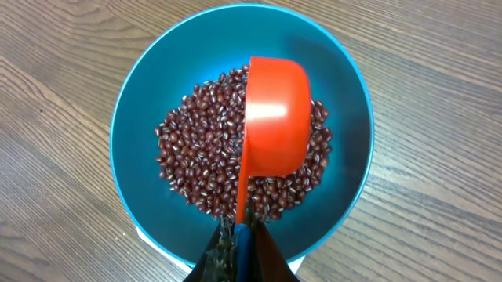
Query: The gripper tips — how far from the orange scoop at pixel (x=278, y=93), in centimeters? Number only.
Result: 5.9
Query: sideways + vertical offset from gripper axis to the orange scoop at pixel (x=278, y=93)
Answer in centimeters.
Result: right: 1.2; up: 4.3
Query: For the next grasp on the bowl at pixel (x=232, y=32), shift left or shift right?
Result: left
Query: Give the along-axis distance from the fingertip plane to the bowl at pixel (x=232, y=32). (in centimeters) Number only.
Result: 13.0
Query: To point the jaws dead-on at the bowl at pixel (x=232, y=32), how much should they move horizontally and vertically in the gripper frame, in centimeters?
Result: left: 1.3; up: 6.6
